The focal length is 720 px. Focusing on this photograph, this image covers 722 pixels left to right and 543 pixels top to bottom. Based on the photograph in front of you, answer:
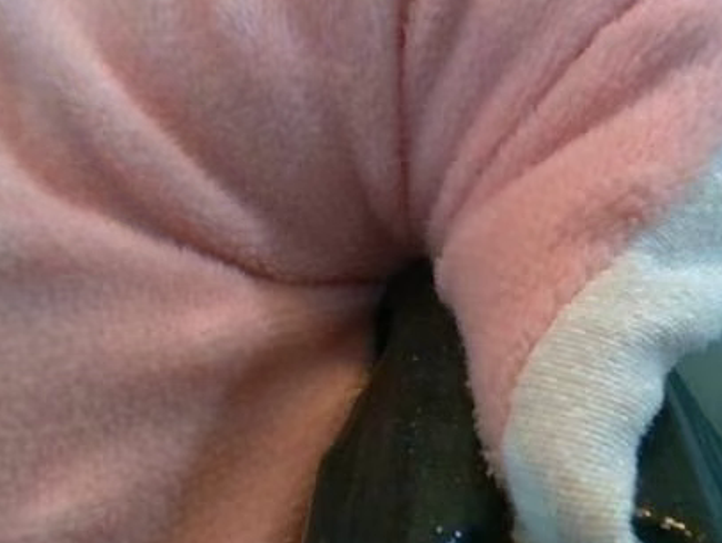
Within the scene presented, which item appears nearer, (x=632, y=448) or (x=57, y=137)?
(x=632, y=448)

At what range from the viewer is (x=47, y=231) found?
75 mm

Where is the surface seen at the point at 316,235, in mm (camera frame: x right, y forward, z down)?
(-5, 84, -4)

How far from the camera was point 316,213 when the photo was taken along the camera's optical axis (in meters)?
0.083

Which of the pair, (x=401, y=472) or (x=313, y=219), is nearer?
(x=401, y=472)

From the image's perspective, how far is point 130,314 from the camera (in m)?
0.076

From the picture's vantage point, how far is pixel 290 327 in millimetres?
82

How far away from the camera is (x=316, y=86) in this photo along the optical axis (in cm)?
7.7

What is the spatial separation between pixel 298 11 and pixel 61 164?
0.029m

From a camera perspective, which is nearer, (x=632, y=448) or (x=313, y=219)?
(x=632, y=448)

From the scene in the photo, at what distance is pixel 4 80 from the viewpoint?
0.080 m

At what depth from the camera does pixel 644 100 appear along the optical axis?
62 mm

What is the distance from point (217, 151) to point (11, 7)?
0.088ft

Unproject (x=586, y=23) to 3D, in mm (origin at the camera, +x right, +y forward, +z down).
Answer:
(21, 66, -23)

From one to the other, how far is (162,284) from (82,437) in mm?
16

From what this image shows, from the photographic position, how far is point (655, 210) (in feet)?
0.191

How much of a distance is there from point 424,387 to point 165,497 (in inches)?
1.17

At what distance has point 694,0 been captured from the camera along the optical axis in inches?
2.44

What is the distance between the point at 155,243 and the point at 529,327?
41mm

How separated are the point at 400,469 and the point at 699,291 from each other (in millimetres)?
29

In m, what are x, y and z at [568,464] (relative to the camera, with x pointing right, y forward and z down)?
(0.016, 0.055, 0.015)
